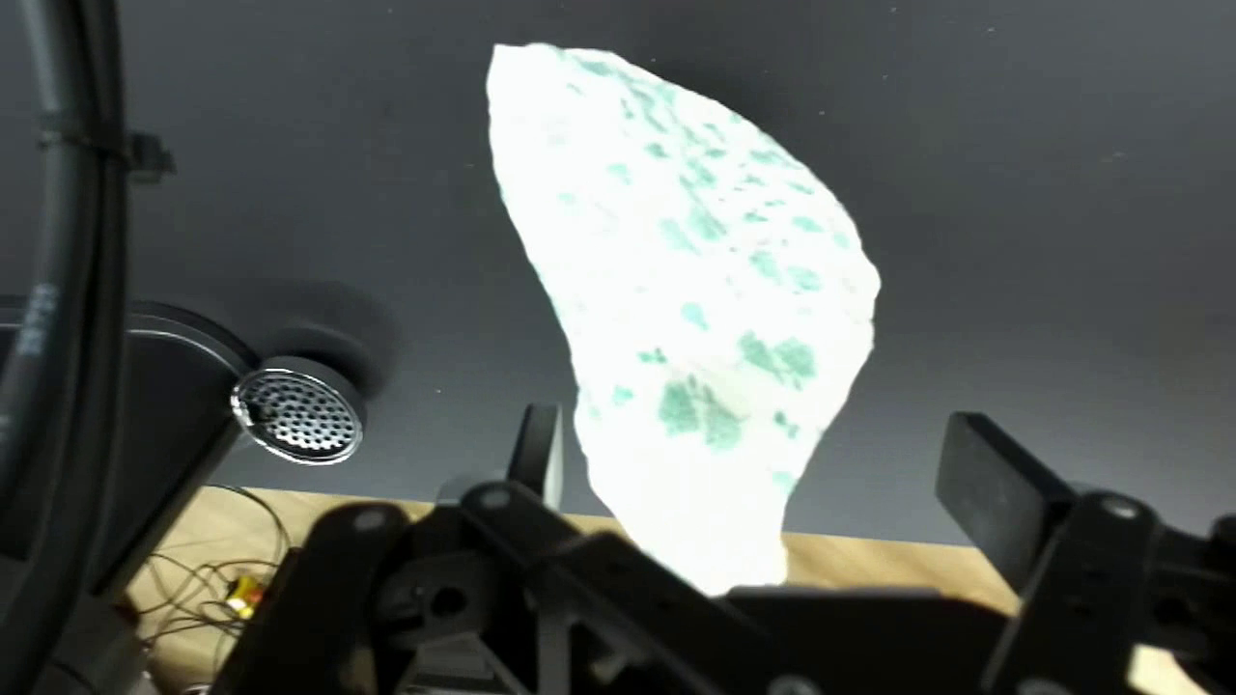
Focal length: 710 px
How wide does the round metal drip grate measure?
approx. 89 mm
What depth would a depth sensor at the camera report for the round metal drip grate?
approx. 500 mm
